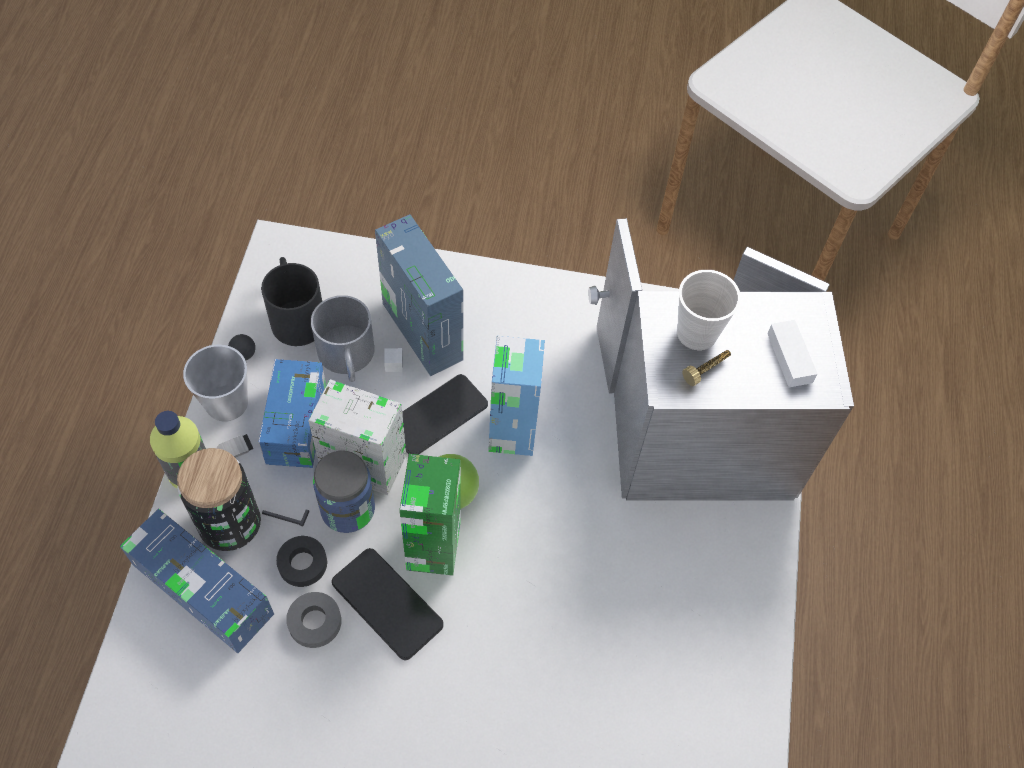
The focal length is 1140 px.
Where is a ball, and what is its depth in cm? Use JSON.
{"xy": [243, 345], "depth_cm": 166.7}
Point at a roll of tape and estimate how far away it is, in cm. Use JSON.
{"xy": [308, 606], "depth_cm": 149.1}
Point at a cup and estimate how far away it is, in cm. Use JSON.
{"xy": [706, 303], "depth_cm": 141.9}
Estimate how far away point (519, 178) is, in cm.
267.3
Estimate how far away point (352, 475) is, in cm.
148.4
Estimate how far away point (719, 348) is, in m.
1.421
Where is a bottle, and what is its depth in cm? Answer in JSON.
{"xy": [174, 442], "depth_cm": 149.0}
